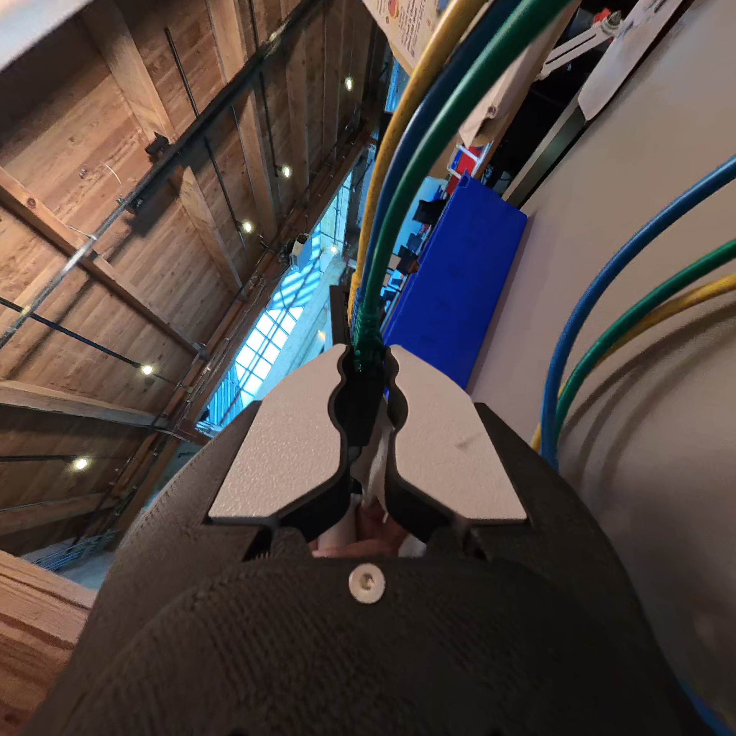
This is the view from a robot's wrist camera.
* **distance from camera to the spot at x=18, y=105:** 1949 mm.
* **more distant of the spot at x=109, y=221 / the spot at x=41, y=609:** The spot at x=109, y=221.
* **the spot at x=720, y=478 or the spot at x=627, y=659 in front:** The spot at x=627, y=659.
* **camera range gap the spot at x=270, y=183 over the spot at x=626, y=501:** 4418 mm.
